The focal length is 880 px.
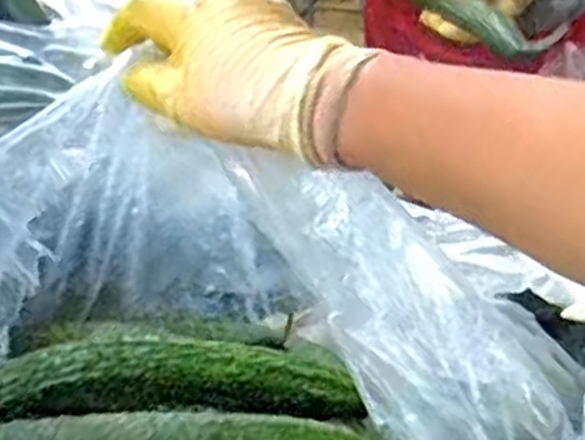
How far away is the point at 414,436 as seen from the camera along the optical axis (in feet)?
1.58

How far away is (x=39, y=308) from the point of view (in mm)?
645

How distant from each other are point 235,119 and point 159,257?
23.4 centimetres

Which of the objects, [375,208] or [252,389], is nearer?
[375,208]

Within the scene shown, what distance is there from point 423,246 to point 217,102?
130 millimetres

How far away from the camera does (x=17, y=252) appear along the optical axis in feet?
1.67

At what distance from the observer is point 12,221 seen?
1.600 feet

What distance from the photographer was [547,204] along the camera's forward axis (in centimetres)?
33.7

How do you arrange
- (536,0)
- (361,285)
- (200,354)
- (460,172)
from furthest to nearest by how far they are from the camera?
(536,0) > (200,354) > (361,285) > (460,172)

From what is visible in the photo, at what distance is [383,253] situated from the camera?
1.515ft

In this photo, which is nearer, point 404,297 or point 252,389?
point 404,297

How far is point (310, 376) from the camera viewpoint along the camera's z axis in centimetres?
54.2

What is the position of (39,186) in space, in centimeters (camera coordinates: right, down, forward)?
(-13.3, -1.8, 47.3)

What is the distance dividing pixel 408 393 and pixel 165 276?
0.734 feet

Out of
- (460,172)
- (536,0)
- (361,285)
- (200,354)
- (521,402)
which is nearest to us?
(460,172)

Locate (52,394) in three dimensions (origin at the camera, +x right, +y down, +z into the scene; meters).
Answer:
(-0.143, 0.104, 0.535)

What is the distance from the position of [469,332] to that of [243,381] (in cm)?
15.6

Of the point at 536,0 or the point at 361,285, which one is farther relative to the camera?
the point at 536,0

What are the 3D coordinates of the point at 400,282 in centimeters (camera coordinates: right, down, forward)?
(5.7, 3.3, 46.1)

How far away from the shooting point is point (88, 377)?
53.1 cm

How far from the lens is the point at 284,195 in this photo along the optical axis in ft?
1.58

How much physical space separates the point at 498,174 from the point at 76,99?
0.23 metres

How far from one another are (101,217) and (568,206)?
1.141 feet
